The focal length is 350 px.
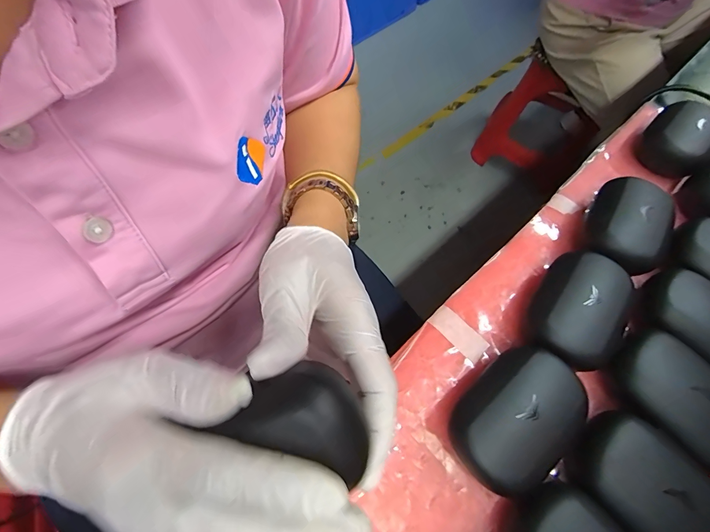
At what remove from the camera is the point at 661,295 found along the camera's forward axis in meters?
0.239

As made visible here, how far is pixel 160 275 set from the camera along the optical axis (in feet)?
0.639

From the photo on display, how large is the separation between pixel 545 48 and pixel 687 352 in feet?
3.186

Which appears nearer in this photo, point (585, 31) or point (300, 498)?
point (300, 498)

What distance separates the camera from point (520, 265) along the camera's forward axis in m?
0.277

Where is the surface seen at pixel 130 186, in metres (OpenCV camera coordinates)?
(-0.107, -0.038, 0.165)

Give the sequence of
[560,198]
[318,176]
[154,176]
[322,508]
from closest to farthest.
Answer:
[322,508] < [154,176] < [318,176] < [560,198]

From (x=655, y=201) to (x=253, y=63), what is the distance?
30.0cm

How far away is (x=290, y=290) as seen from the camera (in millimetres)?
168

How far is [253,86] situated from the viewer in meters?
0.188

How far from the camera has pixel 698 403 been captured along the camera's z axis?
0.203 metres

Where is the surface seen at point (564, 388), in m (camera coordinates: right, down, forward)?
(0.122, 0.071, 0.200)

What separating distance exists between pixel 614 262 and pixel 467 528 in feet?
0.648

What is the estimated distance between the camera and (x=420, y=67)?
2.087m

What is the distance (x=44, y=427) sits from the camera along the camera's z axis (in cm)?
14.2

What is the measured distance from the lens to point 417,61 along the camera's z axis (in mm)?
2097

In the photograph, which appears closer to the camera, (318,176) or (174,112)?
(174,112)

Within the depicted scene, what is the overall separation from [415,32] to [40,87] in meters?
2.431

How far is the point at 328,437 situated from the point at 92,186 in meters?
0.149

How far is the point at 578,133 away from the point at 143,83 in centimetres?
124.5

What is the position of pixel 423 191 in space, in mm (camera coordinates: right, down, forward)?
(235, -256, 1185)

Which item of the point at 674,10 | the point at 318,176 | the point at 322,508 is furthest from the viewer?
the point at 674,10

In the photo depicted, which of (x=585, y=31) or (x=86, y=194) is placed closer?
(x=86, y=194)
